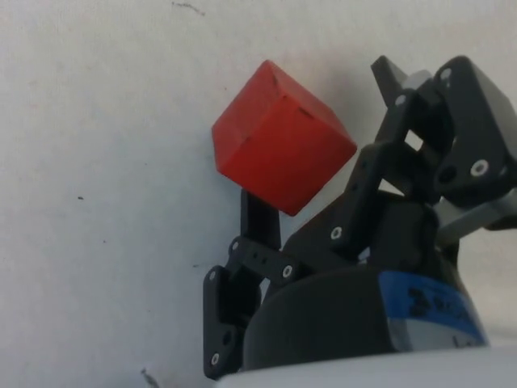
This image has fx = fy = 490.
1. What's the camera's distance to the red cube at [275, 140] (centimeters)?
22.5 cm.
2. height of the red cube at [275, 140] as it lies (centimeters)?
4.8 cm.
